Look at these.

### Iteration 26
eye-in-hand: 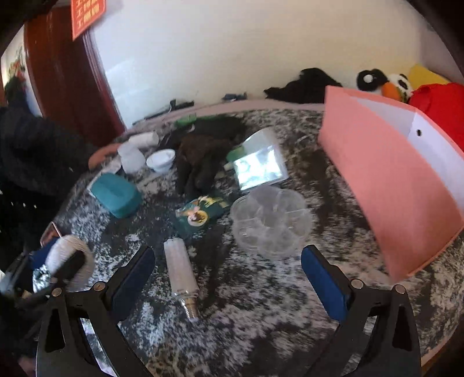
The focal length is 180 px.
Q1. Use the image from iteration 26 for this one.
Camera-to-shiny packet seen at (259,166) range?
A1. 25.2 cm.


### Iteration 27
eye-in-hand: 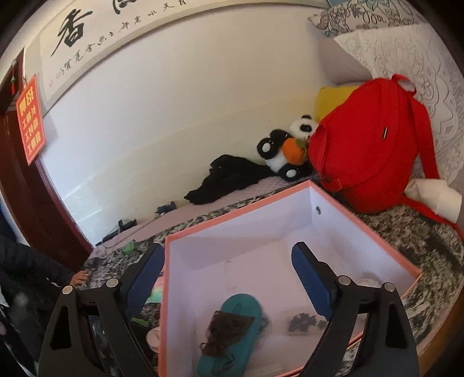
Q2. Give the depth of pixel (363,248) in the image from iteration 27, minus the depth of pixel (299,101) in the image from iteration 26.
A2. -29.9 cm.

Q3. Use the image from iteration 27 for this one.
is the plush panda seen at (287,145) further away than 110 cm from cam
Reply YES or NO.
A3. NO.

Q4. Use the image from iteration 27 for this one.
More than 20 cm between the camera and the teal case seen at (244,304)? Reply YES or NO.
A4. YES.

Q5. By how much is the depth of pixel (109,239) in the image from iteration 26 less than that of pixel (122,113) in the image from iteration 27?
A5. 40.0 cm.

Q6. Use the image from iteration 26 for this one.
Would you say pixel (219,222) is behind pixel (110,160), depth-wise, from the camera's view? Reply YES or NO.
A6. NO.

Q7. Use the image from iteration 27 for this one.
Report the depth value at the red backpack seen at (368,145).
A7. 34.7 cm.

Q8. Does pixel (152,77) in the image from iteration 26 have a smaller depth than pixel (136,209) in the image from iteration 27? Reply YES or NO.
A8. YES.

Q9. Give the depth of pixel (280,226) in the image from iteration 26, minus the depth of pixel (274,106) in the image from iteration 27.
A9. -50.2 cm.

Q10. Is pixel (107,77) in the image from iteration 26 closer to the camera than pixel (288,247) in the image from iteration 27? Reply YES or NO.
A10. NO.

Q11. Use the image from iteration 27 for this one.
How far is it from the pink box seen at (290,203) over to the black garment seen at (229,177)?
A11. 38.4 cm.

